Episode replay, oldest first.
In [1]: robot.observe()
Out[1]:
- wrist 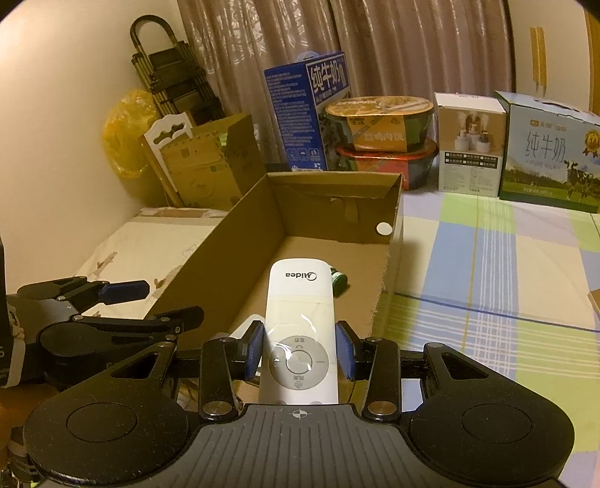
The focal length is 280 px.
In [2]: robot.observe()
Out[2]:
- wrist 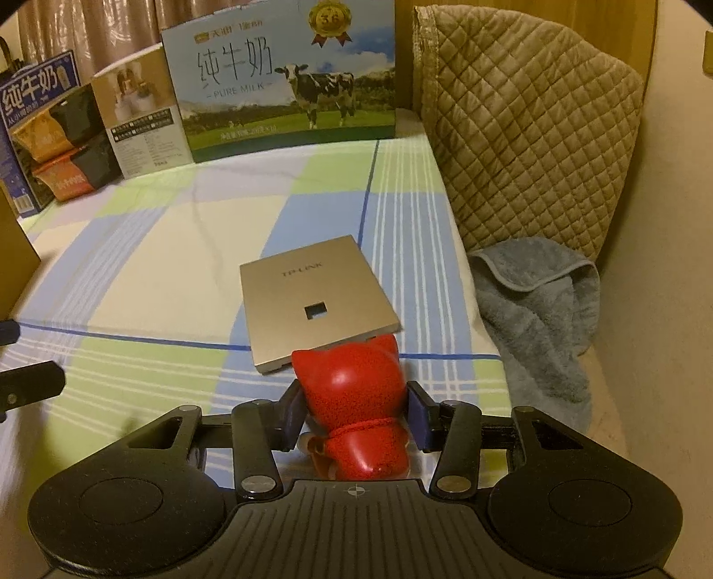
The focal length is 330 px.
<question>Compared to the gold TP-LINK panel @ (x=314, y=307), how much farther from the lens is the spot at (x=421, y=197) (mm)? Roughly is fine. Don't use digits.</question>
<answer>Eighty-eight millimetres.</answer>
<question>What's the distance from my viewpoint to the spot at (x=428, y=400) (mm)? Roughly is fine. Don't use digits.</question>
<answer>One hundred nine millimetres.</answer>
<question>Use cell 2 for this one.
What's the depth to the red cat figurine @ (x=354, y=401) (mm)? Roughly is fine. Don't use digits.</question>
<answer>One hundred fourteen millimetres.</answer>
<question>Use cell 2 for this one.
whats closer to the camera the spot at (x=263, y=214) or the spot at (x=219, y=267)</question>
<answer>The spot at (x=219, y=267).</answer>
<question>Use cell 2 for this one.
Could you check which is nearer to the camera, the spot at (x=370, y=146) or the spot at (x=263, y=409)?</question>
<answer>The spot at (x=263, y=409).</answer>
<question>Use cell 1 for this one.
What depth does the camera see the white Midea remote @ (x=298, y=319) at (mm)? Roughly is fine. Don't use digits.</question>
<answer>One hundred forty-three millimetres.</answer>
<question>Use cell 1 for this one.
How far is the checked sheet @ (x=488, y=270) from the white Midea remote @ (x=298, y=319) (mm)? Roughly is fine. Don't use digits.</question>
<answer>Three hundred forty-four millimetres.</answer>
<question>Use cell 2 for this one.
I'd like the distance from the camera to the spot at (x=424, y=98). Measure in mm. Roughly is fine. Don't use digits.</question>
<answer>Four hundred two millimetres.</answer>
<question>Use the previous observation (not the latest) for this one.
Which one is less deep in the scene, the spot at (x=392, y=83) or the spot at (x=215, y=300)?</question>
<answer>The spot at (x=215, y=300).</answer>
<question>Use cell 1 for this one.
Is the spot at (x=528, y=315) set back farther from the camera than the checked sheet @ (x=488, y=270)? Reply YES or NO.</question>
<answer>NO.</answer>
